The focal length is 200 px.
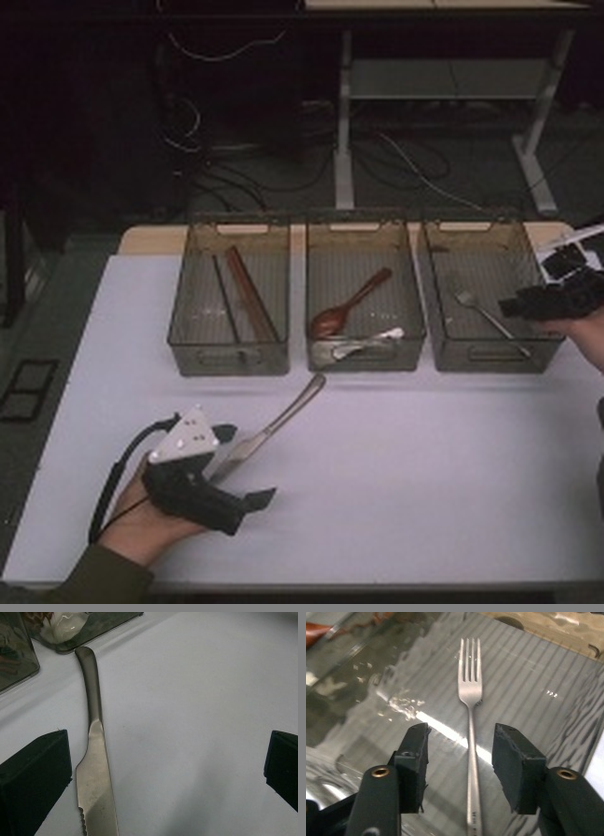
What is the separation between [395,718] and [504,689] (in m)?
0.112

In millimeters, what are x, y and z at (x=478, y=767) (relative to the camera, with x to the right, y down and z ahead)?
(20, 37, 176)

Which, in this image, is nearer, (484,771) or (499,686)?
(484,771)

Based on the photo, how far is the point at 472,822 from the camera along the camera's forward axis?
158 millimetres

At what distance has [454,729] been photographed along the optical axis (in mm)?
188

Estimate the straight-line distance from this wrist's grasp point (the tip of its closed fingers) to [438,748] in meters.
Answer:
0.072

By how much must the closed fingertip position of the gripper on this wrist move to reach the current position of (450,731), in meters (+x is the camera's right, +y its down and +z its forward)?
(-0.005, 0.001, 0.075)

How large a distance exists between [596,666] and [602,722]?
0.436 ft

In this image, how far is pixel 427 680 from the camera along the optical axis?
209 mm

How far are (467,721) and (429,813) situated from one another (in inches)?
3.39

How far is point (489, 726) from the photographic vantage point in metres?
0.191

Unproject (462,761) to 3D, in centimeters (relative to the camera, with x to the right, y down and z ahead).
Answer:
(0.6, 3.3, 17.7)

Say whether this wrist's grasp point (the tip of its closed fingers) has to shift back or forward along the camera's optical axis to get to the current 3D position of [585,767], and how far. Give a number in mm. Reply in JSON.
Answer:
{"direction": "back", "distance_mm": 23}

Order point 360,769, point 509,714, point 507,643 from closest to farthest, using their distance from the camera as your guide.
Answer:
point 360,769, point 509,714, point 507,643

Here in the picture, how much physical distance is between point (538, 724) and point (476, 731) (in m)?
0.057

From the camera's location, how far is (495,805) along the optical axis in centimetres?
16.4

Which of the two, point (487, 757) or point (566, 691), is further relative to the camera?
point (566, 691)

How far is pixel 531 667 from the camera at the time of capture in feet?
0.712

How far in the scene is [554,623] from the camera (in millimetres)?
230

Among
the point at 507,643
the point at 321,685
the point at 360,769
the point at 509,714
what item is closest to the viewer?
the point at 321,685

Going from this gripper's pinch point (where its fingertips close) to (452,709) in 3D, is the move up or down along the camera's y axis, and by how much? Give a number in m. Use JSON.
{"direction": "up", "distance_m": 0.021}

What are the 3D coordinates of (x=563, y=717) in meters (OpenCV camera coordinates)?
(0.100, -0.006, 0.193)

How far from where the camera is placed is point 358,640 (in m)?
0.160

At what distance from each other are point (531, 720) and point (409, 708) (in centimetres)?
11.6

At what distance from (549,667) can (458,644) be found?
0.100m

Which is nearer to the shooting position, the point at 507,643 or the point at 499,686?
the point at 499,686

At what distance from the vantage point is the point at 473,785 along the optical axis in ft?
0.553
